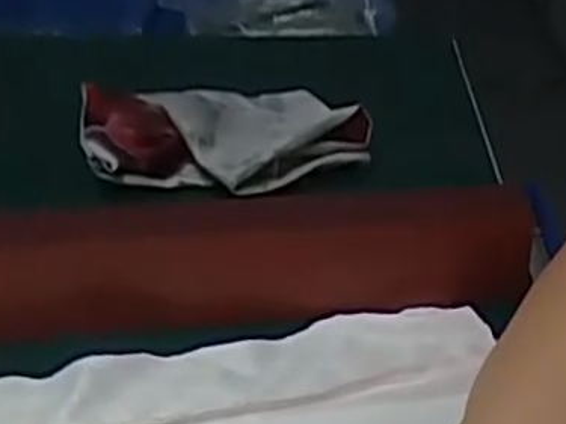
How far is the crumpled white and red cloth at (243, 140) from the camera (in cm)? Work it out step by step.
Opposite edges: (79, 138), (369, 145)
Physical size ≈ 13.5 cm
Apparent size = √((369 - 79)² + (145 - 138)²) = 290 px
Focal length ≈ 980 px
Depth = focal length · physical size / apparent size = 980 · 13.5 / 290 = 45.6 cm
